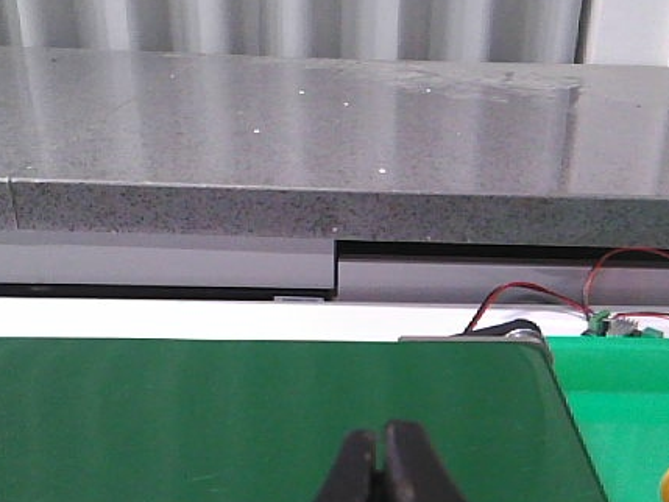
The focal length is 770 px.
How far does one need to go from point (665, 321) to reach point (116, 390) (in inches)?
15.09

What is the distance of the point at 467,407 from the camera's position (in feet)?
1.117

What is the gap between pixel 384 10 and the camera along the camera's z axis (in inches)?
41.41

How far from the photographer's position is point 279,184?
1.819ft

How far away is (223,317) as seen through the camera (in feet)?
1.868

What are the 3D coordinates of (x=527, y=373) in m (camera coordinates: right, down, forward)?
(0.093, 0.059, 0.365)

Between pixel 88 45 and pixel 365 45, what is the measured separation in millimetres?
386

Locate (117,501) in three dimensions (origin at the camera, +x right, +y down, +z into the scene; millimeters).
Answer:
(-80, 93, 287)

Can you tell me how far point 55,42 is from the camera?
110.1cm

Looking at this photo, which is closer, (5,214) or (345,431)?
(345,431)

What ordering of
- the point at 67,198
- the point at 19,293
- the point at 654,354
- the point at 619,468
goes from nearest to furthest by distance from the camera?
1. the point at 619,468
2. the point at 654,354
3. the point at 67,198
4. the point at 19,293

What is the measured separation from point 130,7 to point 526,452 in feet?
3.055

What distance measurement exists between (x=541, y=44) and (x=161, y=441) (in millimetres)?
907

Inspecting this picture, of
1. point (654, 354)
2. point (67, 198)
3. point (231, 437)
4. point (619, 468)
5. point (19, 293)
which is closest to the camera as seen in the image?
point (231, 437)

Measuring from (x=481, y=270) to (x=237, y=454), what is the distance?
315 millimetres

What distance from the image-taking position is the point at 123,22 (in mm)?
1075

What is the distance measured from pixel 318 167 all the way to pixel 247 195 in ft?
0.241

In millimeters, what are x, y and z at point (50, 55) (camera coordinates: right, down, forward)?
(-373, -257, 1051)

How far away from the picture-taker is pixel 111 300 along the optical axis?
0.593 meters

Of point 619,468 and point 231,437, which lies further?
point 619,468

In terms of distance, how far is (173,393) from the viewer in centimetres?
35.2

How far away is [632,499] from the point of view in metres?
0.377

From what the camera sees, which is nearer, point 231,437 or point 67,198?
point 231,437
